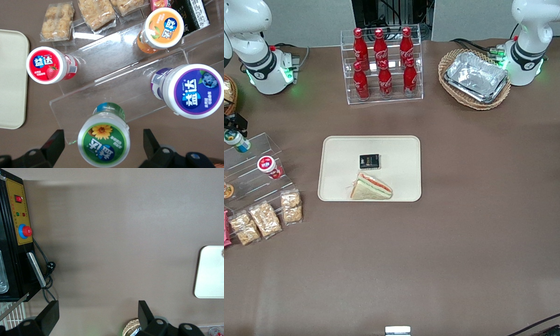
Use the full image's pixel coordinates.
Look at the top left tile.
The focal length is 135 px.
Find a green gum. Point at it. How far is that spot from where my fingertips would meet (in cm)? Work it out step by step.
Where the fingertips would meet: pixel (105, 130), depth ≈ 15.5 cm
Green gum: pixel (103, 140), depth ≈ 13.5 cm
Ahead = object depth − fingertip depth = 13.5 − 15.5 = -2.0 cm
Right of the fingertips ≈ 0.0 cm
Down from the fingertips ≈ 0.4 cm
Distance = √(ahead² + right² + down²) = √((-2.0)² + 0.0² + 0.4²) = 2.0 cm
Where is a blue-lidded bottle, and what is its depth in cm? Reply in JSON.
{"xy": [194, 91], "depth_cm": 12.9}
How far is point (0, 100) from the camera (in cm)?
37.4
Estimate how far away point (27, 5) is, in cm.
35.5
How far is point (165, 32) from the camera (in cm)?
18.5
